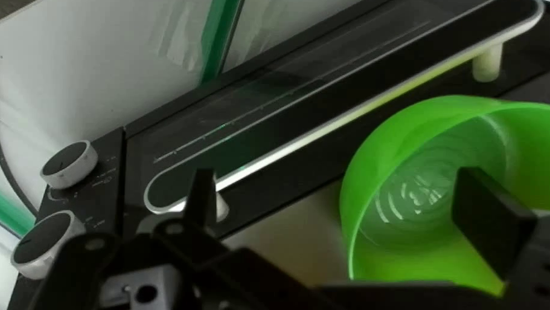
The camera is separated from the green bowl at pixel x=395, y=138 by 0.194 m.
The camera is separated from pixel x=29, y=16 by 0.347 m.
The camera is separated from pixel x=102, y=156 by 0.347 m.
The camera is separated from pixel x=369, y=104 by 0.204 m.
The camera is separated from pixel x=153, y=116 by 0.369 m.
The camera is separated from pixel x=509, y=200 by 0.134 m.
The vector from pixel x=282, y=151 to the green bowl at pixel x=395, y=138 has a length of 0.050 m.
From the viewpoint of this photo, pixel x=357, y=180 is 0.198 m away.
